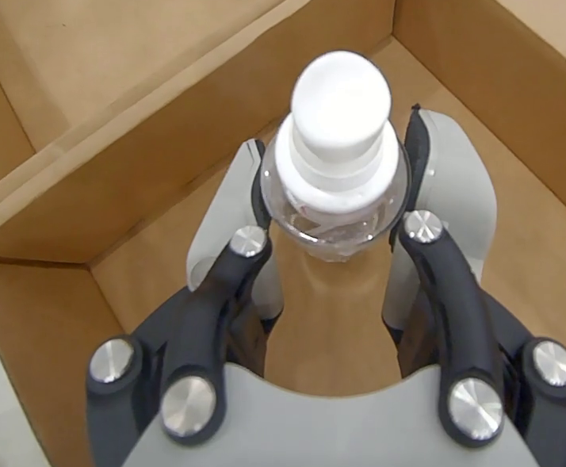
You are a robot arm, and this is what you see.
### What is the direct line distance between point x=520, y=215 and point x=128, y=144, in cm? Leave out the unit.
17.6

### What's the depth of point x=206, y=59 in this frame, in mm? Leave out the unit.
140

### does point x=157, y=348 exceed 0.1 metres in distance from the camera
no

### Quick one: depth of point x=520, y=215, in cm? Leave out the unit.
17.0

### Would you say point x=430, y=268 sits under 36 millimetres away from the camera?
no

